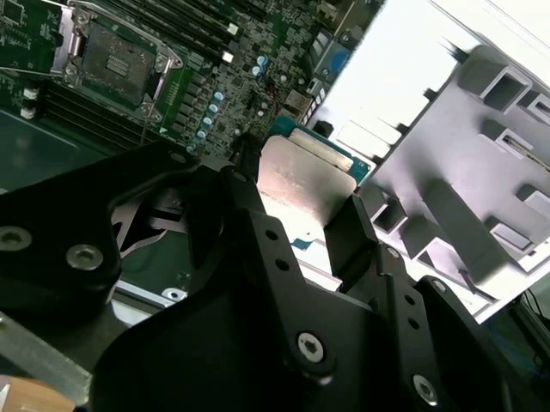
Can you measure the cpu at column 301, row 180 to the open motherboard socket at column 116, row 56? Reply in plain English.
Taking depth into account, the cpu at column 301, row 180 and the open motherboard socket at column 116, row 56 are 24.4 cm apart.
What is the range offset of the point at column 180, row 102 behind the cpu at column 301, row 180? Reply in plain English.
The offset in depth of the point at column 180, row 102 relative to the cpu at column 301, row 180 is 17.0 cm.
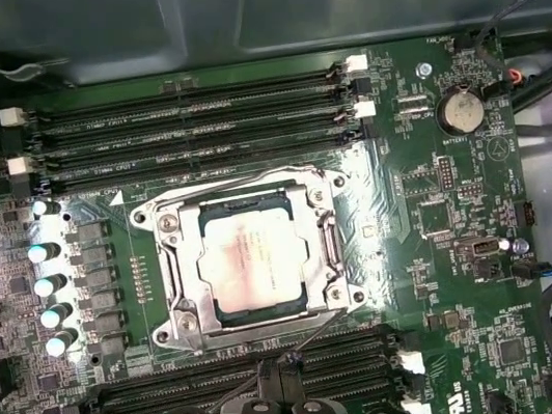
Can you measure the cpu at column 250, row 264 to the green motherboard at column 442, row 201? Reply in plain English.
Taking depth into account, the cpu at column 250, row 264 and the green motherboard at column 442, row 201 are 10.1 cm apart.
What is the range offset of the point at column 550, row 224 behind the point at column 327, row 161? Reply in plain English.
The offset in depth of the point at column 550, row 224 relative to the point at column 327, row 161 is 3.4 cm.
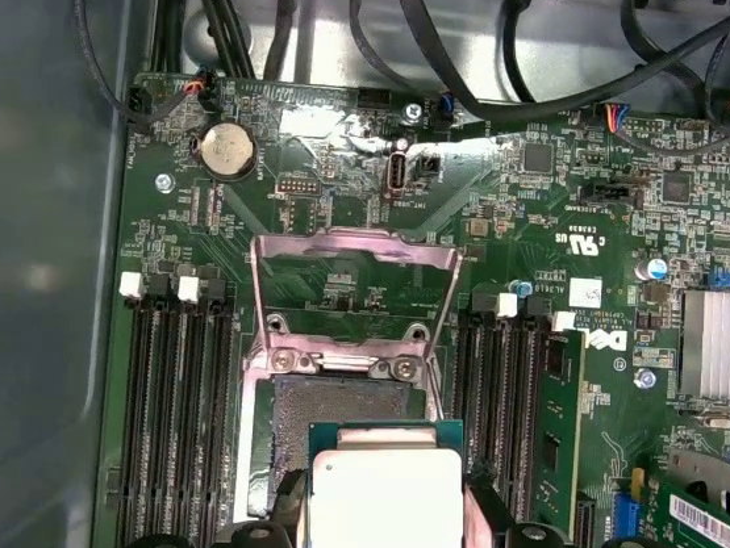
Can you measure the point at column 124, row 329 to the point at column 546, row 191? Reply in plain English.
Taking depth into account, the point at column 124, row 329 and the point at column 546, row 191 are 17.4 cm apart.
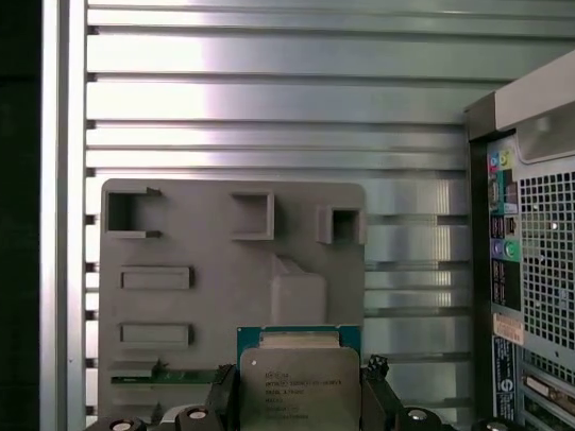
Can you measure the point at column 6, row 272 to the cpu at column 298, row 413? Reply in plain English.
Taking depth into account, the point at column 6, row 272 and the cpu at column 298, row 413 are 126.7 cm apart.
